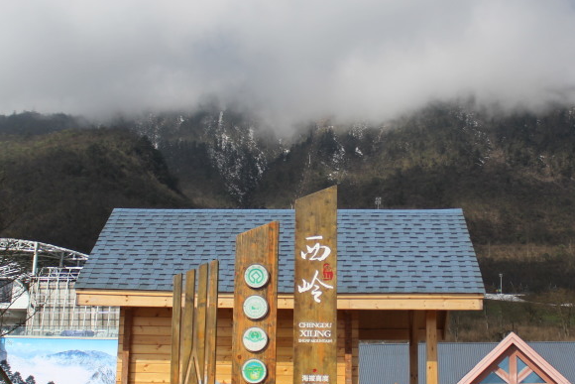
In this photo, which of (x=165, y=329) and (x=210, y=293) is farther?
(x=165, y=329)

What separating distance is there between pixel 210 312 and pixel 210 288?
0.38m

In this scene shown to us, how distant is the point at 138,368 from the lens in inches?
579

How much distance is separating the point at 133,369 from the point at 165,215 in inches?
133

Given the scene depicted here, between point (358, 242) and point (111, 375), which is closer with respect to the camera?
point (358, 242)

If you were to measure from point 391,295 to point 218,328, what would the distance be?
3.46 m

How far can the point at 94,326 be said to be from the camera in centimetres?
6409

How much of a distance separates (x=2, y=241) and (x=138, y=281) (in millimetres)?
51390

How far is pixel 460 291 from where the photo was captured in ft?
43.8

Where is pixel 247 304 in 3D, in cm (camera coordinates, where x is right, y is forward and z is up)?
(-61, 1187, -171)

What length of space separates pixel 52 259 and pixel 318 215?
58288 mm

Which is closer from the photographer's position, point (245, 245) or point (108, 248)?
point (245, 245)

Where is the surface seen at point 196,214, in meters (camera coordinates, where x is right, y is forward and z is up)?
(-1.90, 16.48, -0.49)

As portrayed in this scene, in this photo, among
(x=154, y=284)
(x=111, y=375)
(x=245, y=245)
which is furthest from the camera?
(x=111, y=375)

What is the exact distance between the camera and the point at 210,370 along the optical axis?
1204 cm

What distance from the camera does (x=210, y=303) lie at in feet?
40.9

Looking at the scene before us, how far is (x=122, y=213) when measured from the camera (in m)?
16.6

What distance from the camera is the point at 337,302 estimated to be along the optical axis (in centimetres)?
1277

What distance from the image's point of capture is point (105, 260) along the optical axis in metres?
14.9

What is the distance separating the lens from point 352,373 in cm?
1396

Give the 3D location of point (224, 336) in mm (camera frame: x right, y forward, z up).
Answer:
(-1187, 14673, -2739)

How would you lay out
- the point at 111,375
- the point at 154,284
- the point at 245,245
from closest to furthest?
the point at 245,245 → the point at 154,284 → the point at 111,375

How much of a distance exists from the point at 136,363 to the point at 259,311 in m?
4.04
